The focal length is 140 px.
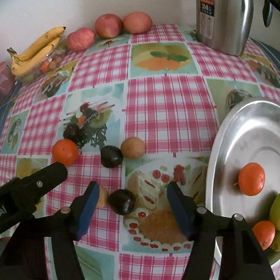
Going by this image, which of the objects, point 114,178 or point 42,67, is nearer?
point 114,178

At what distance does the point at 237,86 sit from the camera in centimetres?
16.7

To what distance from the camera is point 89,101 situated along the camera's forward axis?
203 millimetres

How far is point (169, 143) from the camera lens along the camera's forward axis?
15.6 cm

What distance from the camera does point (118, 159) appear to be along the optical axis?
14.5 centimetres

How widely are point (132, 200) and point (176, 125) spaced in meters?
0.102

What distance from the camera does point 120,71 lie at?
0.213m

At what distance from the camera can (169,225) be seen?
12.2 cm

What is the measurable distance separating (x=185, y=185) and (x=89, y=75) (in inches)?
9.63

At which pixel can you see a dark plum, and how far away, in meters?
(121, 201), 0.123 meters

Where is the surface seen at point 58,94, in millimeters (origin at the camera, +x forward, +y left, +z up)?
(230, 164, 98)

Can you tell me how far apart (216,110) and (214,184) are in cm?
10.3

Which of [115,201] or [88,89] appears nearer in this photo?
[115,201]

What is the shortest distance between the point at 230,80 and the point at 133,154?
201mm

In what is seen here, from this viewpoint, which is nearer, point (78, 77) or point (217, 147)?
point (217, 147)

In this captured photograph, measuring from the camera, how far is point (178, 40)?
231 mm

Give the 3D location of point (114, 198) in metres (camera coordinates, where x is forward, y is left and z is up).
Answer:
(0.126, 0.025, -0.059)

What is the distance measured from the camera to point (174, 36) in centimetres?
23.9
